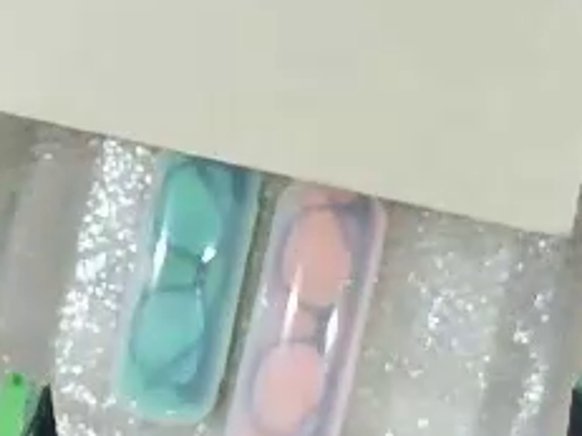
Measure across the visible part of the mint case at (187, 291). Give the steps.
Physical size ≈ 5.5 cm
Edge pixels: (144, 281), (237, 303)
Size in pixels = √((237 - 144)² + (303 - 281)²) = 96 px
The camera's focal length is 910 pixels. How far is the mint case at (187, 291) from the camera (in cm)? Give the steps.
Distance = focal length × physical size / size in pixels = 910 × 5.5 / 96 = 52.1 cm
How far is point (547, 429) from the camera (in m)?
0.47
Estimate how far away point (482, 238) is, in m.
0.50
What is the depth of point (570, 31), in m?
0.41
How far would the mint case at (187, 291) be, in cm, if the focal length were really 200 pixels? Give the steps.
Distance = focal length × physical size / size in pixels = 200 × 5.5 / 96 = 11.5 cm
